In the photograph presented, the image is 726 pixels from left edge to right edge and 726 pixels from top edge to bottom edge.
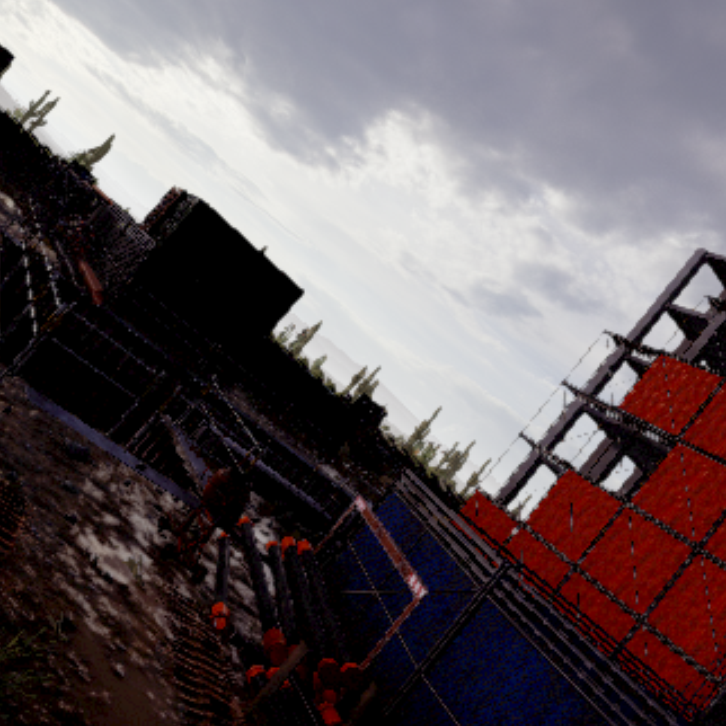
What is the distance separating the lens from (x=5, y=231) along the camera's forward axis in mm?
20730

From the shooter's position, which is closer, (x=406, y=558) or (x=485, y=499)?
(x=406, y=558)

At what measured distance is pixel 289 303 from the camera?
3082cm

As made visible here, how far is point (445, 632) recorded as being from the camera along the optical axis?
8.58 m

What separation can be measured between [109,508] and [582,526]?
33201 millimetres

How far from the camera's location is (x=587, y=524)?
3837cm

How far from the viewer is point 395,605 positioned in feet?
32.6

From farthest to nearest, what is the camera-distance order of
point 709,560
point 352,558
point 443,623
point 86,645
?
point 709,560 → point 352,558 → point 443,623 → point 86,645

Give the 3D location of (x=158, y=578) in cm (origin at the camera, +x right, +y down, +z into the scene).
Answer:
(-240, 247, 843)

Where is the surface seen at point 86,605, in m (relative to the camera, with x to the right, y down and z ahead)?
(-2.57, 2.22, 6.67)

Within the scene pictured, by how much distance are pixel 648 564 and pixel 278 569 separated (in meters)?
28.5

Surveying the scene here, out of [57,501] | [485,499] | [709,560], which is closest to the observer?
[57,501]

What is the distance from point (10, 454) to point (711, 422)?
35.8 m

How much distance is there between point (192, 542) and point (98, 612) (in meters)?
3.19

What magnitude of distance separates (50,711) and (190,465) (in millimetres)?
8989

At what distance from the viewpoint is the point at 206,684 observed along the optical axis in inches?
281

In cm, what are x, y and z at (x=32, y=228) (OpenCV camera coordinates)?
(-1230, -496, 2522)

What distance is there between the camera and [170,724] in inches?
245

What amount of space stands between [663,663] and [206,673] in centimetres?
3015

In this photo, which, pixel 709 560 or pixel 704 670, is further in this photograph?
pixel 709 560

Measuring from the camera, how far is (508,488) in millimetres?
45273

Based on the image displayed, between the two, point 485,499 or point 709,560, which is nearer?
point 709,560

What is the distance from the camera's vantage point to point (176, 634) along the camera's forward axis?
757 cm
